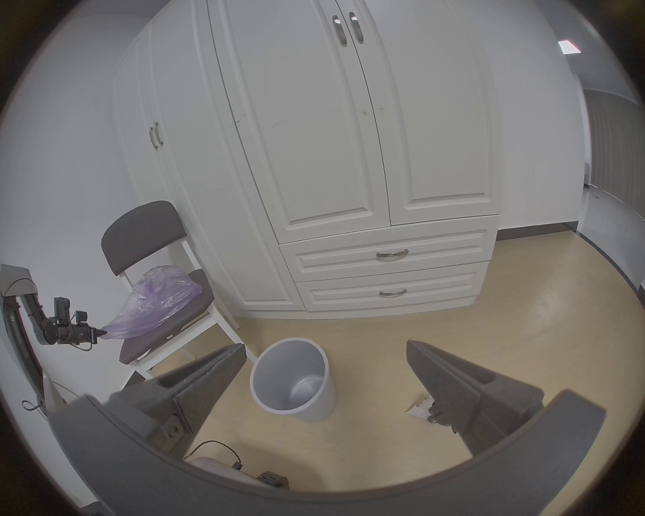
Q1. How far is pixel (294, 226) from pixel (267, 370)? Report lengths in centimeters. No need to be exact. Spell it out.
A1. Forty-eight centimetres.

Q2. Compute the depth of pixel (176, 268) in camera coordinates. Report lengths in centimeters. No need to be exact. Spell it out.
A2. Fifty-four centimetres.

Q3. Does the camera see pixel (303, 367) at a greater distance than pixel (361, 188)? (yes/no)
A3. Yes.

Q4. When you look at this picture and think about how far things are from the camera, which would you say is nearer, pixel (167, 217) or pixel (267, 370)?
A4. Pixel (267, 370).

